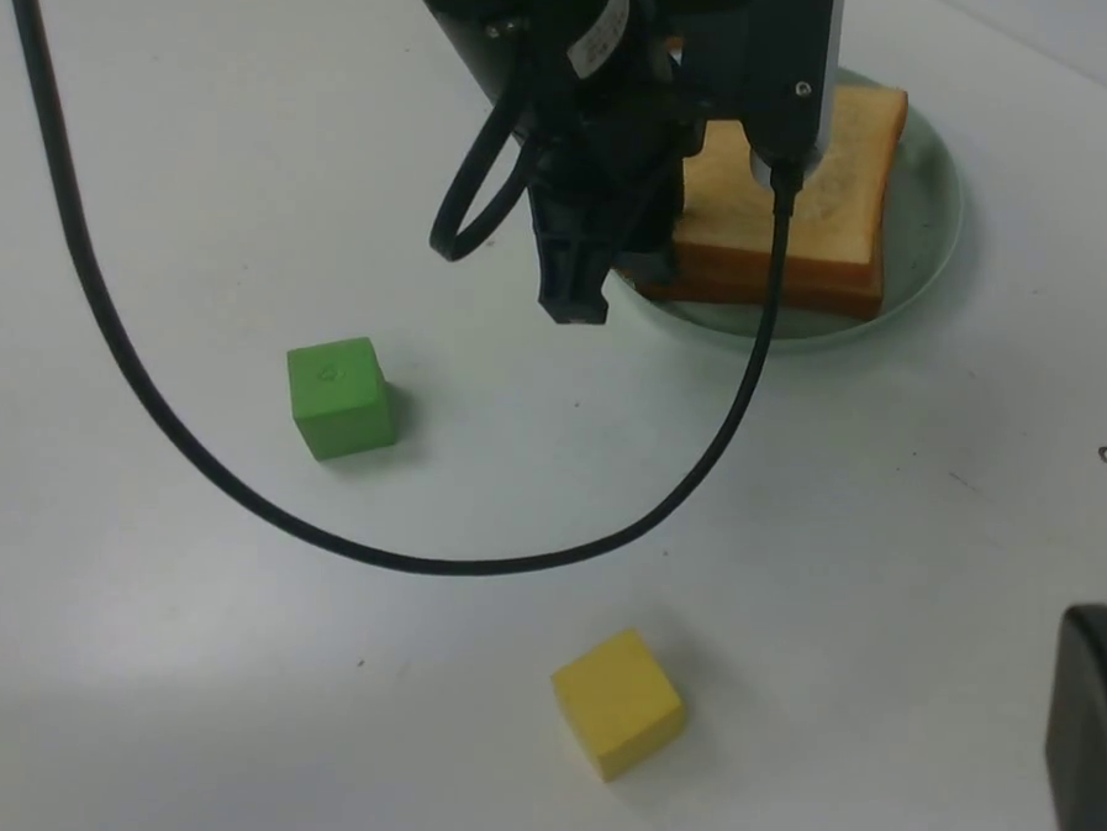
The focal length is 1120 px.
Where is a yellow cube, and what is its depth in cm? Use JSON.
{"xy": [618, 698], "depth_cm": 39.7}
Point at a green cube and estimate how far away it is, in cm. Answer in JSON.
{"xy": [333, 371], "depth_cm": 46.6}
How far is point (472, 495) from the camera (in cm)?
47.6
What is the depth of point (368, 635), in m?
0.44
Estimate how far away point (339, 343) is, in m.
0.47
